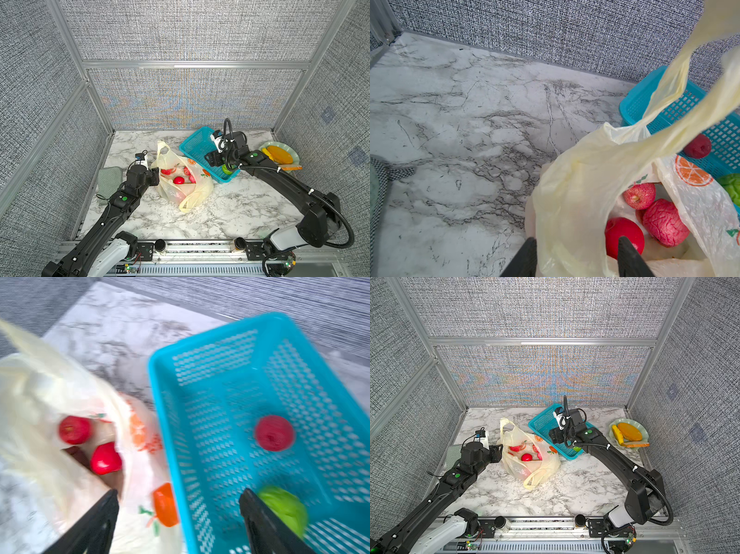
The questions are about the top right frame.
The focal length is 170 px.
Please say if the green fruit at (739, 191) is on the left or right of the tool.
right
